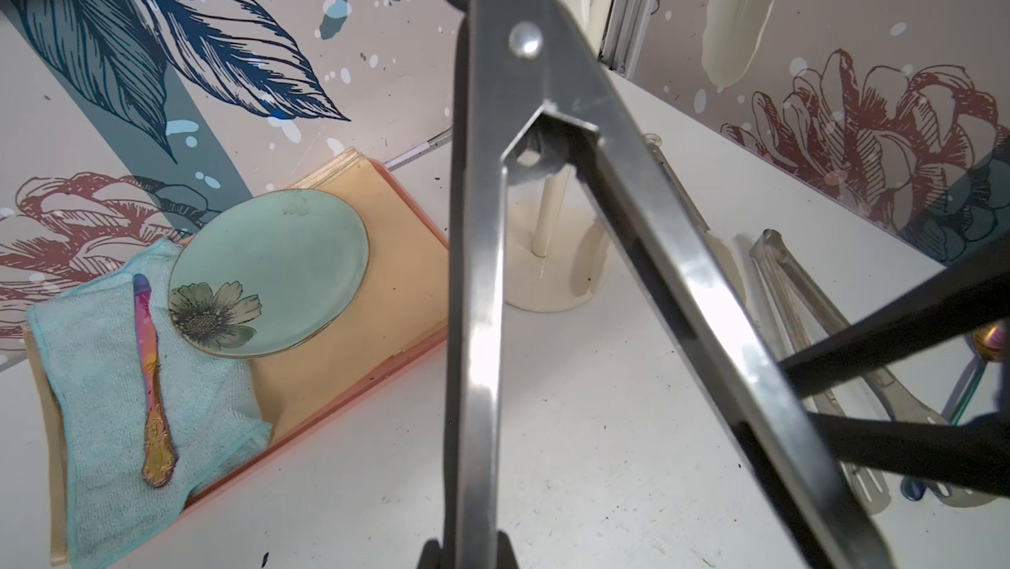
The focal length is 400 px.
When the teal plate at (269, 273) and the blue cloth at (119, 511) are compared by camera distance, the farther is the teal plate.
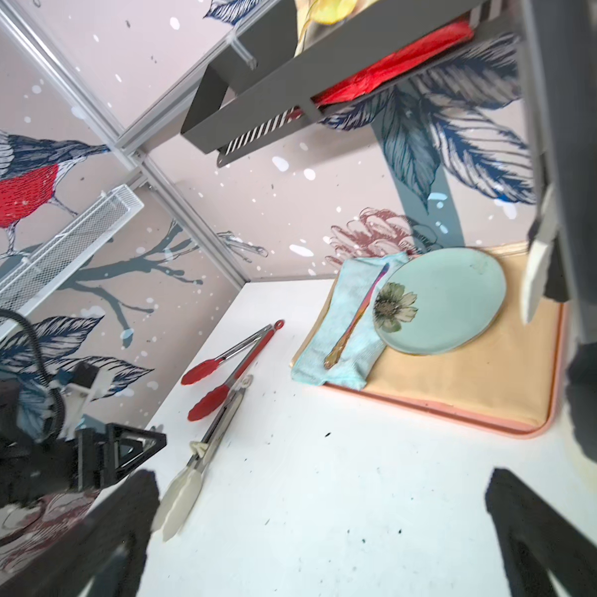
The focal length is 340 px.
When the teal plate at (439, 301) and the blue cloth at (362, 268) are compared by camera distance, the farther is the blue cloth.
